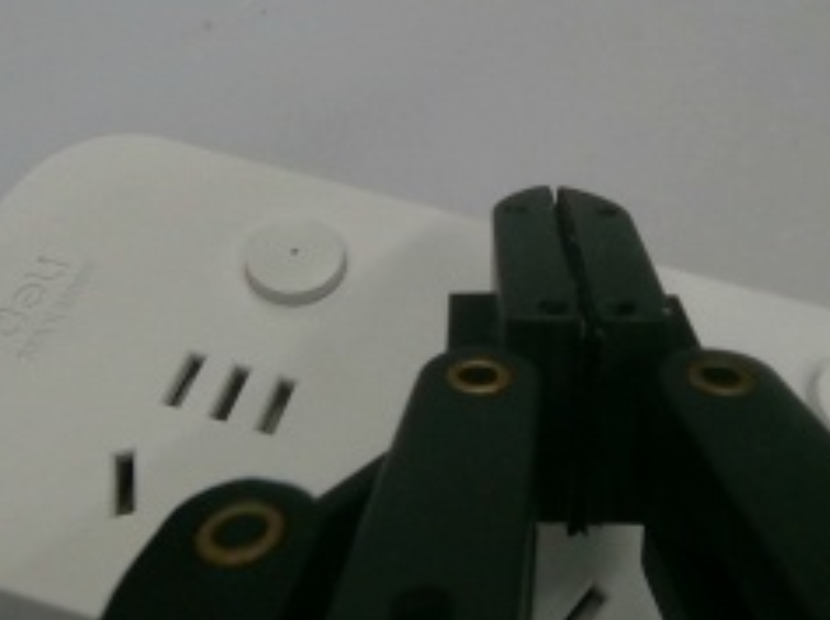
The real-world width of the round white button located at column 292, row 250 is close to 14 mm.
